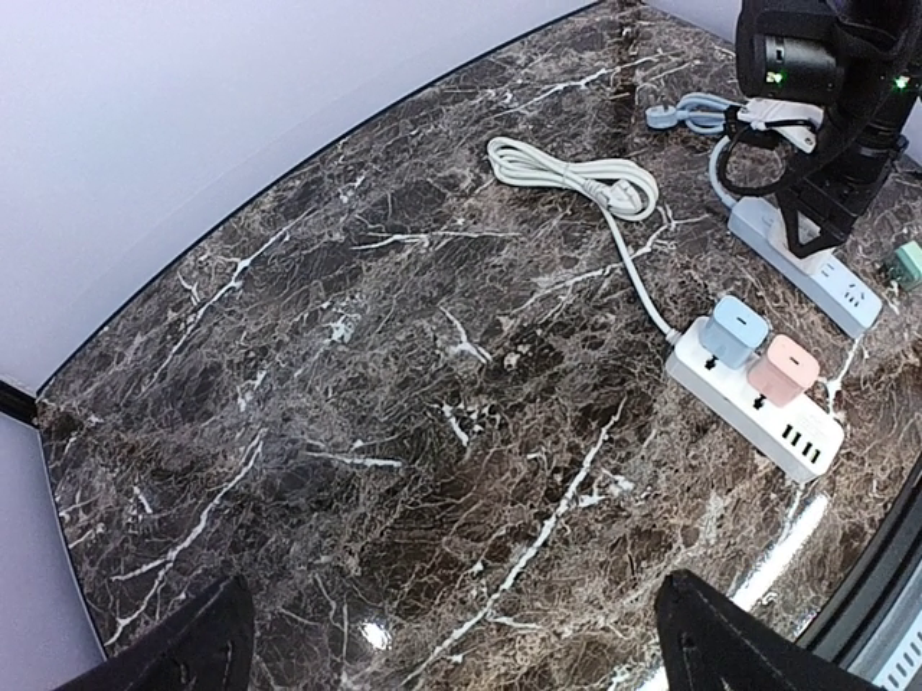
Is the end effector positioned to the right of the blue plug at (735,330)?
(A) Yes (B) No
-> B
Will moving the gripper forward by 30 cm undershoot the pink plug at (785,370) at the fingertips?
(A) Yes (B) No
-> B
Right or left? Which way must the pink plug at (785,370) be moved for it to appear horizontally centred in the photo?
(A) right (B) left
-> B
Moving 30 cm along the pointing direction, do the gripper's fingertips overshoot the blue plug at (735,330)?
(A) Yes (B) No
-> A
